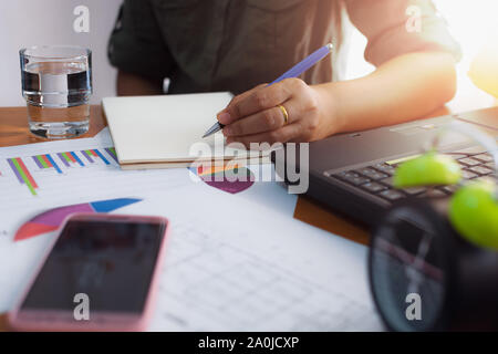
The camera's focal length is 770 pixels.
- Jaw opening for the pink phone case?
- Looks like 6.7 centimeters.
- check: width of the smartphone < 4 centimeters? (Y/N)
- N
- What's the straight distance from the glass of water seen at (56,90) over to the open notepad seen at (169,131)?
- approx 11.9 centimeters
- whats closer to the camera the smartphone or the blue pen
- The closer one is the smartphone.
- So how long's the blue pen?
- Probably 15.6 centimeters.
- What depth does the camera see the open notepad at?
- Around 75.0 centimeters.
- Determine the physical width of the glass of water seen at (56,90).
- Maybe 6.8 centimeters.
